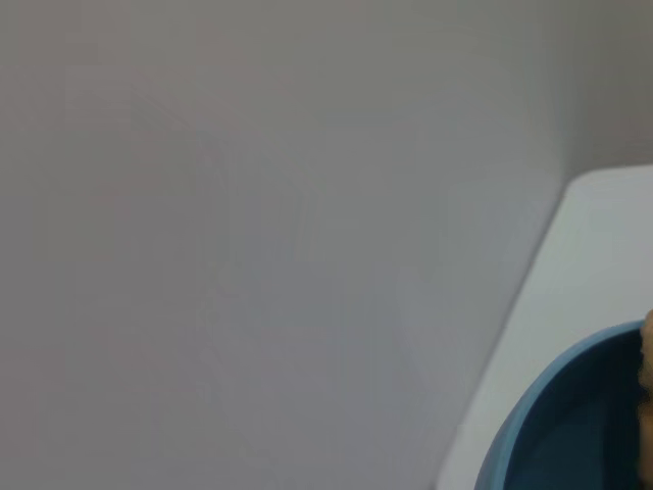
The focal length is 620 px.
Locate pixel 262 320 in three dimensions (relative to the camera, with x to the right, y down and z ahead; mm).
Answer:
(-29, 37, 320)

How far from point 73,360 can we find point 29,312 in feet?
0.085

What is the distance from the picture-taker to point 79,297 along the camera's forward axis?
0.249m

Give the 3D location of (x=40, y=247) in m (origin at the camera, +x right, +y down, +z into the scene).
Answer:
(-0.106, 0.000, 0.239)

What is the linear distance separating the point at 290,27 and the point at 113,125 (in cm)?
12.4

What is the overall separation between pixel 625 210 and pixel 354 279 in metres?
0.331

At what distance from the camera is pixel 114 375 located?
0.851 ft

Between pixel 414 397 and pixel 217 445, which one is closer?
pixel 217 445

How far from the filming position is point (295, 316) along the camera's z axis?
338 mm

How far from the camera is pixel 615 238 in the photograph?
552 millimetres

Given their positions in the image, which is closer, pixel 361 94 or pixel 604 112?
pixel 361 94

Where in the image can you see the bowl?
[571, 428]

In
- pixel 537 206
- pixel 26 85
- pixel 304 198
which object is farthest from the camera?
pixel 537 206

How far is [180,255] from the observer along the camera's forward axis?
284 millimetres

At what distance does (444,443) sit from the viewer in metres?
0.440

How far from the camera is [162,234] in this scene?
27.7cm

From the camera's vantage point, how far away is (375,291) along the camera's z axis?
1.285ft
